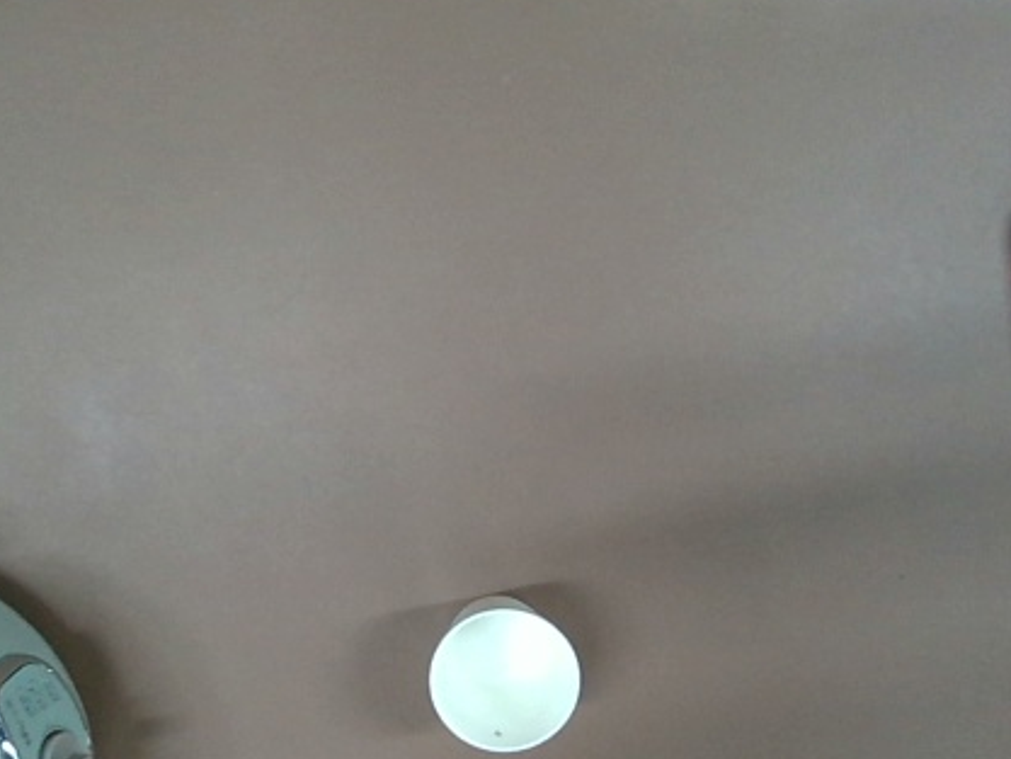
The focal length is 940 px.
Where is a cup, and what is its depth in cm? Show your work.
Pixel: (505, 677)
Edges: (442, 638), (565, 720)
Span in pixels = sqrt((565 - 442)^2 + (720 - 638)^2) = 148 px
Physical span ≈ 7.8 cm
Depth = focal length * physical span / span in pixels = 940 * 7.8 / 148 = 49.5 cm
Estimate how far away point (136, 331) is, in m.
0.548
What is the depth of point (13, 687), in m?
0.481
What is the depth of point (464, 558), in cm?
56.4
